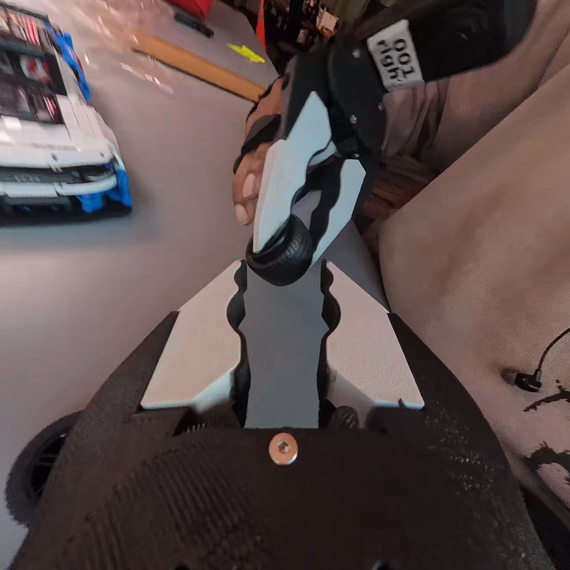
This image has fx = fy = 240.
Prompt: Hey, which is nearer the camera, the spot at column 301, row 565 or the spot at column 156, row 300?
Response: the spot at column 301, row 565

Prompt: Estimate, in the real 3D scene, the distance from the spot at column 345, row 251 to the spot at column 405, row 218.
Response: 79 millimetres

Prompt: How much greater is the camera distance to the spot at column 345, row 251 than to the spot at column 405, row 218?
Response: 46 millimetres

